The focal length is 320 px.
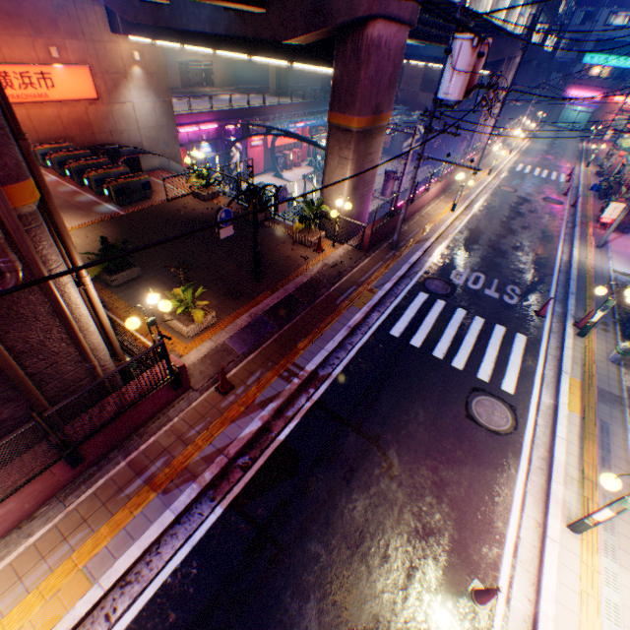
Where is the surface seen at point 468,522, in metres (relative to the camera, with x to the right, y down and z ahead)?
(3.26, 4.41, 6.70)

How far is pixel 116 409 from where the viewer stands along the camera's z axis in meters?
6.57

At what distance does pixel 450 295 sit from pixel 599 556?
8.77 m

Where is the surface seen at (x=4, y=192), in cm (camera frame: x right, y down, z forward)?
(-449, -177, 456)

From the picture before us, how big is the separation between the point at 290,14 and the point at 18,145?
10.6 meters

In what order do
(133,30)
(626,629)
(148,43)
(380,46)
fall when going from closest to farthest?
(626,629) < (380,46) < (133,30) < (148,43)

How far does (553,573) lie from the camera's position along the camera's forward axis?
5980 millimetres

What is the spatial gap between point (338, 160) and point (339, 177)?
0.67m

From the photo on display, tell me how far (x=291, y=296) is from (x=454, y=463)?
277 inches

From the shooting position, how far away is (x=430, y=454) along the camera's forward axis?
7762 millimetres

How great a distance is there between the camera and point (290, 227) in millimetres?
15438

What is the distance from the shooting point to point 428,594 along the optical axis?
5.75 meters

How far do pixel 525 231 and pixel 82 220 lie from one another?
76.9 feet

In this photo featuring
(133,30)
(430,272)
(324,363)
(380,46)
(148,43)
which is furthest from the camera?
(148,43)

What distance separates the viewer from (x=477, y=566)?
6.13 meters

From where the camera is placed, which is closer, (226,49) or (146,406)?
(146,406)

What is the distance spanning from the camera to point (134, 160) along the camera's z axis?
18188mm

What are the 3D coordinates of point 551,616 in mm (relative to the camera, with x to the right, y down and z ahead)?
(4137, 5272, 5504)

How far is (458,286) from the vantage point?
13.6 m

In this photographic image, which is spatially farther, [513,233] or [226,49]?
[513,233]

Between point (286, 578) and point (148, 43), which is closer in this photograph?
point (286, 578)

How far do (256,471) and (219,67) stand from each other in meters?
62.5

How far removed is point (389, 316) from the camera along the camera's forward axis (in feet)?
38.2
